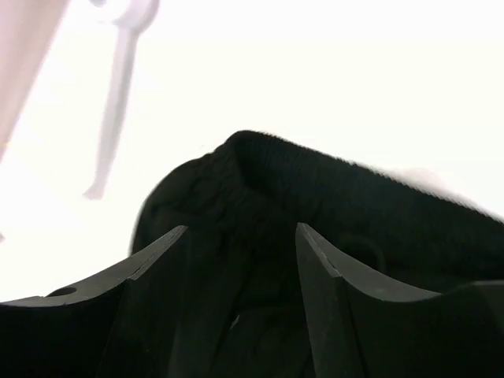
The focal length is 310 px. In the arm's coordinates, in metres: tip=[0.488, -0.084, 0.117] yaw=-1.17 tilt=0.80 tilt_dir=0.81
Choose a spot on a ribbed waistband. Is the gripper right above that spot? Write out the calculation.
Ribbed waistband: pixel (315, 180)
Spot straight below the gripper: (289, 202)
Error right in the picture ≈ 0.016 m
Error up in the picture ≈ 0.016 m
Picture right, in the arm's axes = (cos(yaw), sin(yaw)) = (cos(-1.17), sin(-1.17)) = (0.390, -0.921)
Picture up, in the arm's axes = (-sin(yaw), cos(yaw)) = (0.921, 0.390)
Move = error right · picture right + error up · picture up = 0.016 · (0.390, -0.921) + 0.016 · (0.921, 0.390) = (0.021, -0.008) m
Target = tip + move = (0.488, -0.084) + (0.021, -0.008) = (0.509, -0.092) m
Length of the move = √(0.021² + (-0.008)²) = 0.022 m
Lined up (within 0.02 m)? 0.022 ≥ 0.02, so no
